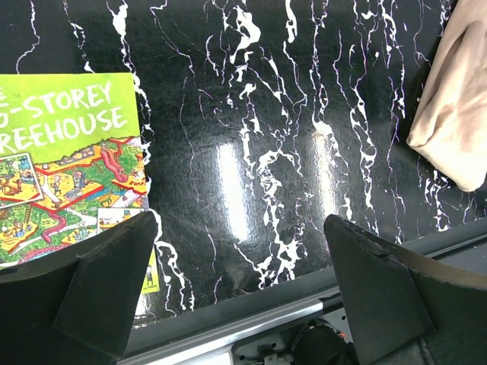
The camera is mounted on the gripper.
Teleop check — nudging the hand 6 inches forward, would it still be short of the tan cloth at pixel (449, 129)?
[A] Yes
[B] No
[A]
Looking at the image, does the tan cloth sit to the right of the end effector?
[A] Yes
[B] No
[A]
